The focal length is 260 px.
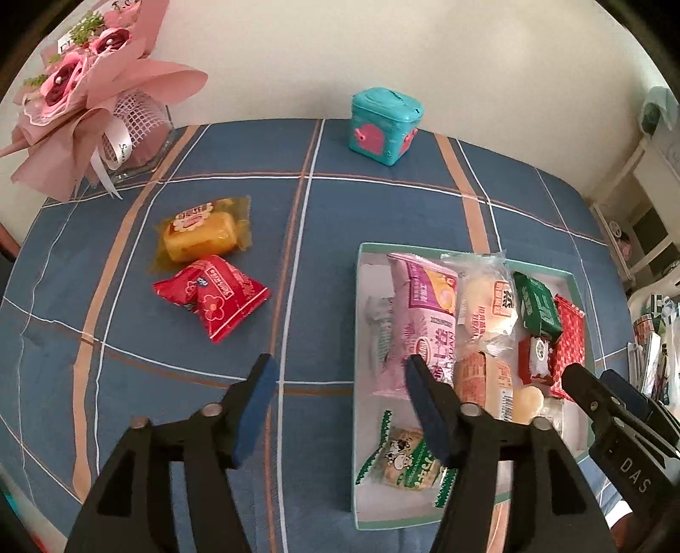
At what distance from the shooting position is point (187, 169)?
29.1 centimetres

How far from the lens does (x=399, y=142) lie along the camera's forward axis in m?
0.284

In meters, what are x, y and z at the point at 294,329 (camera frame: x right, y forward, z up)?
(-0.038, 0.217, -0.032)

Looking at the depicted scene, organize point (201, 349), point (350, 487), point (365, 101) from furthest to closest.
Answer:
point (365, 101), point (201, 349), point (350, 487)

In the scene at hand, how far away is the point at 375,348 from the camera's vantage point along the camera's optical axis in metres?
0.195

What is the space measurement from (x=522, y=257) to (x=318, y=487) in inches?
13.22

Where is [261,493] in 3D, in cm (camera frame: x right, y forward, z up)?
(-6.1, 15.4, -16.0)

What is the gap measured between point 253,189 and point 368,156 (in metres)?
0.159

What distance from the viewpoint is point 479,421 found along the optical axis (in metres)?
0.065

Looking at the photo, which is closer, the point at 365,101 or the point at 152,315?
the point at 152,315

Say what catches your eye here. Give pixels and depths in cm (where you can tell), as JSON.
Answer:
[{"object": "red pouch", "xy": [213, 298], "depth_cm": 17.8}, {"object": "glass vase", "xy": [160, 150]}, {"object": "teal toy box", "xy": [385, 126], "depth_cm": 26.5}, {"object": "yellow cake pack", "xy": [200, 236], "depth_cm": 20.3}, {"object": "pink roll pack", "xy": [427, 319], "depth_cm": 15.5}, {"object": "mint-rimmed tray", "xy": [361, 323]}]

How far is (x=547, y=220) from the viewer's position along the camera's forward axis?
0.316 meters

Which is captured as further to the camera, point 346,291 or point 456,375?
point 346,291

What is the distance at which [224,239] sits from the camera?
0.213 m

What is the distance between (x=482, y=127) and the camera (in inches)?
13.75

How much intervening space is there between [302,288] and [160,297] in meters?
0.146

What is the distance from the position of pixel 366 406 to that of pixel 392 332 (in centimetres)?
6.8

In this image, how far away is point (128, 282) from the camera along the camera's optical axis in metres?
0.217
